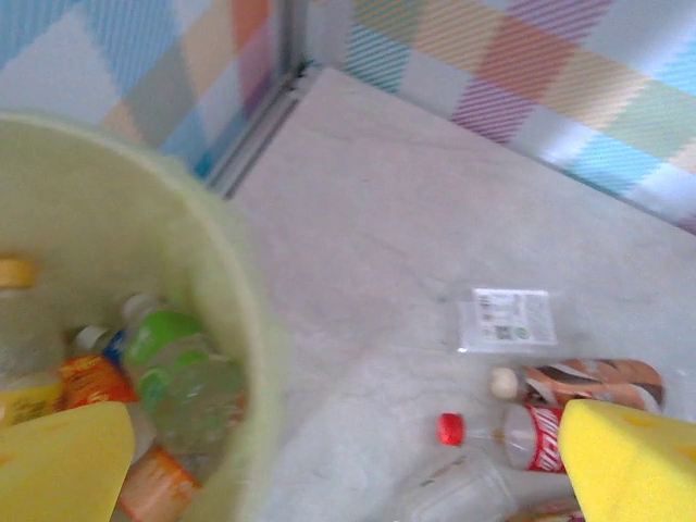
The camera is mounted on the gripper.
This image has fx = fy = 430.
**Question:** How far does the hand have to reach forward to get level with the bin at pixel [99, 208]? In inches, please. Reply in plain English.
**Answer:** In the pointing direction, the distance still to close between the jaws and the bin at pixel [99, 208] is 6.5 in.

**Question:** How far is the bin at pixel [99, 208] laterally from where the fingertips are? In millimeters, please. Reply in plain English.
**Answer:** The horizontal offset in the image from the tool tip to the bin at pixel [99, 208] is 140 mm to the left.

